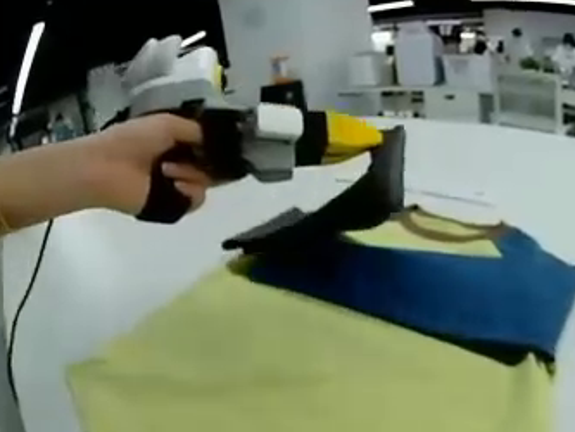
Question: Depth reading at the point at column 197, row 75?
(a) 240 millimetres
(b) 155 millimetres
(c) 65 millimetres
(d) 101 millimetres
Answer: a

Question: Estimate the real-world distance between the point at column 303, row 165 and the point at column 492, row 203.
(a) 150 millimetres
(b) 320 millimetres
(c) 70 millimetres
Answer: b

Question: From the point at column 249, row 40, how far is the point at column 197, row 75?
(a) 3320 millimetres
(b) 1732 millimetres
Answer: a

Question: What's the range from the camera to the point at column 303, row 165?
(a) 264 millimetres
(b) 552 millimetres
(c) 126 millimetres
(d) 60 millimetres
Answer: a

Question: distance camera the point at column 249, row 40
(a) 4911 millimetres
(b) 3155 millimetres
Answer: b

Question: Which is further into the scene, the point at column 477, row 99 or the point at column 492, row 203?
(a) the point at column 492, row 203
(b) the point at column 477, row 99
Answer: b

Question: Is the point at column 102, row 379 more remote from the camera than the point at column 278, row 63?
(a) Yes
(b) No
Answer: b

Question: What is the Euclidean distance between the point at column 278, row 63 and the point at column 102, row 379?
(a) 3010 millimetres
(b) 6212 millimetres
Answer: a

